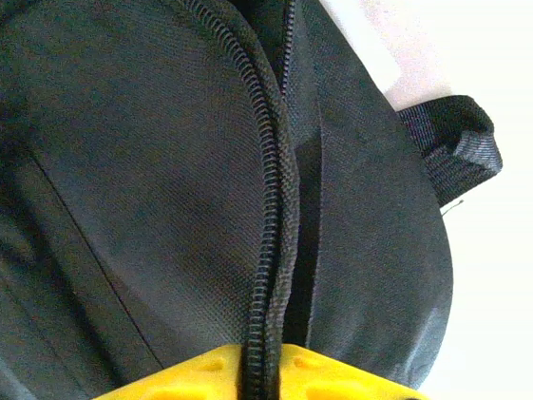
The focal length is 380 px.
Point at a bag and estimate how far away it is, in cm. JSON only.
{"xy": [188, 177], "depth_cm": 16.8}
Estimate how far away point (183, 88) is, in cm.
16.3
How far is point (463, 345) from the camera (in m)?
0.206
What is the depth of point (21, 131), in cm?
20.6
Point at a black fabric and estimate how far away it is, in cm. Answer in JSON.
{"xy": [449, 127], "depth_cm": 16.2}
